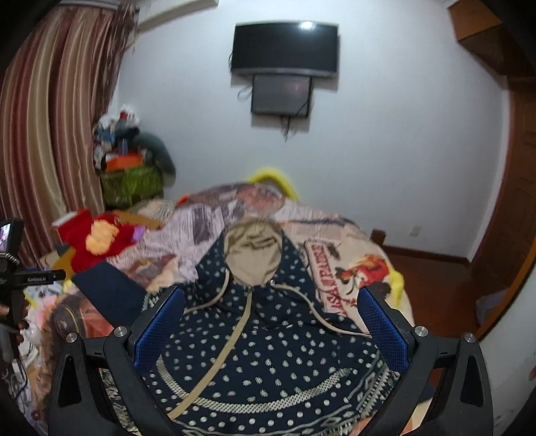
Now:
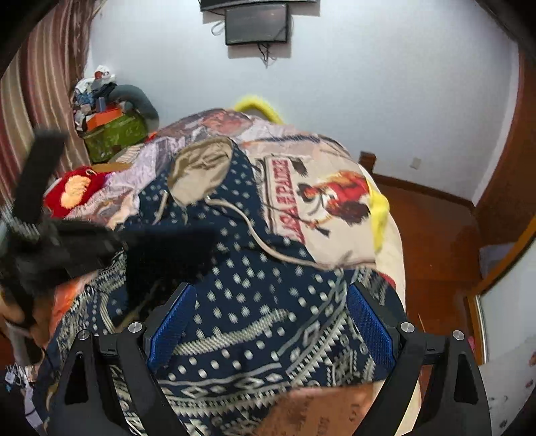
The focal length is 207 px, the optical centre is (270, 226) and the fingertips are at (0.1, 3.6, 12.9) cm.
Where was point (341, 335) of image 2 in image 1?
[388, 379]
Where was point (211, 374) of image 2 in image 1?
[298, 421]
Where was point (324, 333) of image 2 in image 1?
[377, 379]
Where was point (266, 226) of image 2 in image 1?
[323, 307]
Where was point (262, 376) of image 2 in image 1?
[340, 415]
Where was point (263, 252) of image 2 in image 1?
[322, 327]
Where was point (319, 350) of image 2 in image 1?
[375, 391]
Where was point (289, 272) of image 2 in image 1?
[345, 341]
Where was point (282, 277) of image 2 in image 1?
[340, 345]
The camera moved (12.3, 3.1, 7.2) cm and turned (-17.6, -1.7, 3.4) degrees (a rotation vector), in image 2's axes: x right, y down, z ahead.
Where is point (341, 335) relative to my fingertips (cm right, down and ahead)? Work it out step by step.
Match in image 1: (388, 379)
Lens distortion: too large to triangulate
Depth: about 19.5 cm
Right of the camera: about 7.9 cm
Down from the camera: about 12.0 cm
Offset = (right, down, depth) - fingertips = (7.9, 12.0, 19.5) - (0.1, 3.6, 12.9) = (7.8, 8.4, 6.6) cm
Between the fingers? no
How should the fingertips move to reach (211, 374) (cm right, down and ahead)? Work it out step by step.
Match in image 1: (298, 421)
Lens distortion: too large to triangulate
Depth: about 17.8 cm
Right of the camera: about -6.5 cm
Down from the camera: about 16.3 cm
Offset = (right, down, depth) - fingertips = (-6.5, 16.3, 17.8) - (0.1, 3.6, 12.9) = (-6.6, 12.7, 4.9) cm
Between the fingers? no
